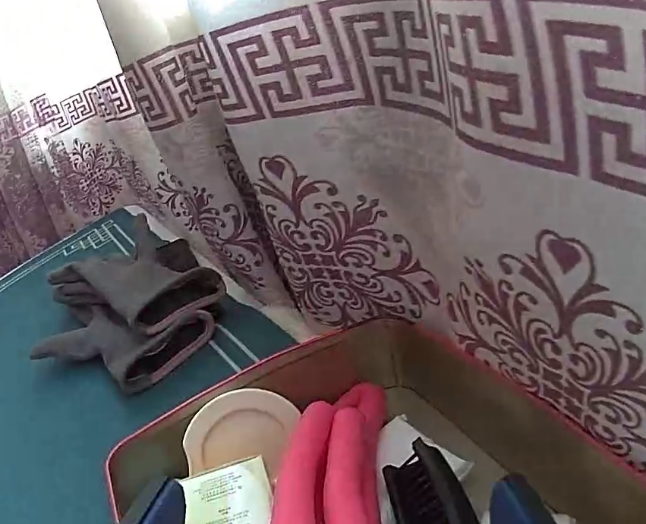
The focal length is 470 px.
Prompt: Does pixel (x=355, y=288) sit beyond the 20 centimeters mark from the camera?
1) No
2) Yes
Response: 2) Yes

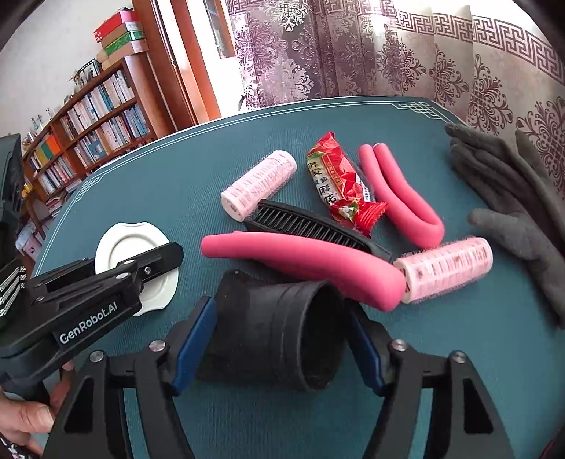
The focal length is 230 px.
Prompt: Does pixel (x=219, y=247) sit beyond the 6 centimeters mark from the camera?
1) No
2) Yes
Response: 2) Yes

